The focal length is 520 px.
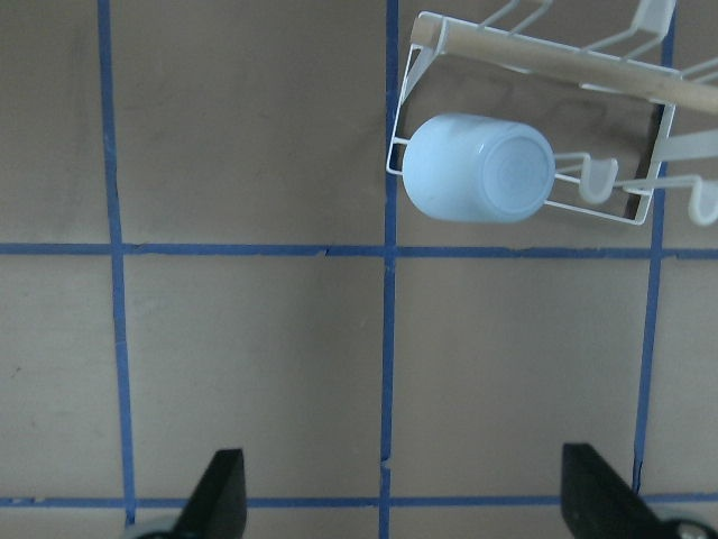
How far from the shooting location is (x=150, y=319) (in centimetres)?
46.3

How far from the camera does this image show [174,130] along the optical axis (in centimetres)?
44.2

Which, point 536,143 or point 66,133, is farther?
point 66,133

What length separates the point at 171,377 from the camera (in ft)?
1.545

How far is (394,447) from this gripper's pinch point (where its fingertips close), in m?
0.344

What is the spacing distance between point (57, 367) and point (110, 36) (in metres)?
0.290

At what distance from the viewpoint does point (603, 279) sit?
18.46 inches

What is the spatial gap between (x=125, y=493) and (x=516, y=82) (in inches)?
20.09

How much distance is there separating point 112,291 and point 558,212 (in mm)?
398

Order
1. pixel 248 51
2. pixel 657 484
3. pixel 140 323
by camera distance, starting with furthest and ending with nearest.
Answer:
pixel 657 484, pixel 140 323, pixel 248 51

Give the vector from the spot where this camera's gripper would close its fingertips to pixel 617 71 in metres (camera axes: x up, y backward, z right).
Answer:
(0.162, -0.114, 0.123)

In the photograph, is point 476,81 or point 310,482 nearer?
point 476,81

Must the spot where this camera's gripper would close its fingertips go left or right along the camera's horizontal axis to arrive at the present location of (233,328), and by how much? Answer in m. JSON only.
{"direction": "left", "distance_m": 0.126}

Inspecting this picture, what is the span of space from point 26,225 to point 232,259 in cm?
17.9

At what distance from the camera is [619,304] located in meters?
0.472

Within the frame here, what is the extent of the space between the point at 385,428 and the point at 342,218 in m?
0.197

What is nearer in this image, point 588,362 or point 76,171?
point 76,171

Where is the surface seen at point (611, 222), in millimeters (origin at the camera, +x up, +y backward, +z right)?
(41, -462, 222)

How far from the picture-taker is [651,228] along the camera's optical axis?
464 mm

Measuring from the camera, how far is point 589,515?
5.02 inches

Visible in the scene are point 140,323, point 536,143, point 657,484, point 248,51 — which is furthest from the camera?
point 657,484

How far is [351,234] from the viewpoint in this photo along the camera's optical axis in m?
0.458

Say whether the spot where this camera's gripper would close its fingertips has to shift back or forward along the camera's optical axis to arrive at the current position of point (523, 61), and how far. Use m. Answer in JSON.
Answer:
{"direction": "forward", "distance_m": 0.113}

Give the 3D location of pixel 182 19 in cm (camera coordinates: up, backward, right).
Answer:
(20.6, -42.9, -14.8)

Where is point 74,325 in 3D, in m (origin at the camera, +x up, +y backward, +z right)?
(-0.049, -0.462, -0.254)

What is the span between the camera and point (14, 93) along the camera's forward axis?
43.4 cm

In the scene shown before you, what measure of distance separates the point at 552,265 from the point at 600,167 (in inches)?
6.99
